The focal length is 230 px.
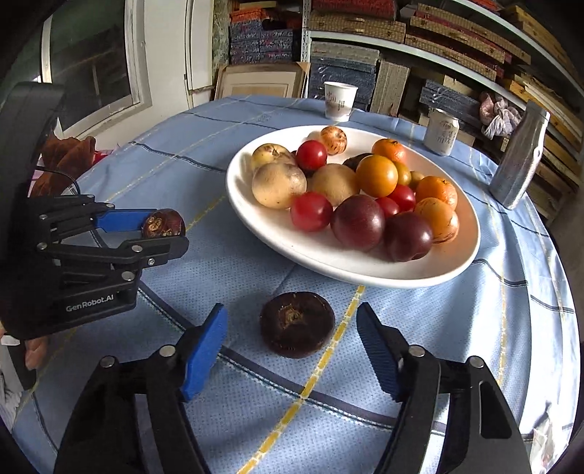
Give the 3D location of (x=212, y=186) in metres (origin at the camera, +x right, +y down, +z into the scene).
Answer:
(-0.091, -0.070, 0.235)

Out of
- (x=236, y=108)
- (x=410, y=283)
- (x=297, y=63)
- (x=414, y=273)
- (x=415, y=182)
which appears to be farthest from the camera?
(x=297, y=63)

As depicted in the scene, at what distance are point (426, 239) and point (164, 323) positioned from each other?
0.19 meters

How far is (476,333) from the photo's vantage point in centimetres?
12.1

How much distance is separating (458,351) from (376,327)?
0.09m

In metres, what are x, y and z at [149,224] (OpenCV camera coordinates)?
(-0.111, -0.019, 0.147)

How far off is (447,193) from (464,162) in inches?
12.92

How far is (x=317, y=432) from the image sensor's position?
9.2 cm

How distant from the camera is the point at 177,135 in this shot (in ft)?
1.14

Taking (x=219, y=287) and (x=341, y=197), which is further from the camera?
(x=341, y=197)

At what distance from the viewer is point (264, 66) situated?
1053 millimetres

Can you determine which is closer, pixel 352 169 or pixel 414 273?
pixel 414 273

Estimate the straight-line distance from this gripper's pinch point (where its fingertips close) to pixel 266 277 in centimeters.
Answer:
4.1

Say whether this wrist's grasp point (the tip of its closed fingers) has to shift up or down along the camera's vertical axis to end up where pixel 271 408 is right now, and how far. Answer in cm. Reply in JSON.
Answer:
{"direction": "down", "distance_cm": 5.2}

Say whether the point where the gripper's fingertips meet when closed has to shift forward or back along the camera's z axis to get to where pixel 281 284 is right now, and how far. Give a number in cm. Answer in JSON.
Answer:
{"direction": "forward", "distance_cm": 2.8}

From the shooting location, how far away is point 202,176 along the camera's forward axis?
0.25 m

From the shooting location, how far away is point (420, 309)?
14.6cm

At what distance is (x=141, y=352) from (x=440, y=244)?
0.806ft

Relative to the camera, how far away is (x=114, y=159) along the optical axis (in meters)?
0.29

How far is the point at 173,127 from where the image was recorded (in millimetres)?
377

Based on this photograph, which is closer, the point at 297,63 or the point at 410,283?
the point at 410,283

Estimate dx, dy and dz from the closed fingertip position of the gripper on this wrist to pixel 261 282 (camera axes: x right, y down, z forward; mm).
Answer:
(-24, -12, 28)

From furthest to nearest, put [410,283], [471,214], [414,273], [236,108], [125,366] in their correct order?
[236,108], [471,214], [414,273], [410,283], [125,366]

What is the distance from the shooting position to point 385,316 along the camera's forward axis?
0.469 ft

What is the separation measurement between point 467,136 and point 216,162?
4.291 ft

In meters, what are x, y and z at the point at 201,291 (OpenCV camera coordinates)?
(-0.066, 0.031, 0.151)

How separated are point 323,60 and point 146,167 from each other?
1.25 metres
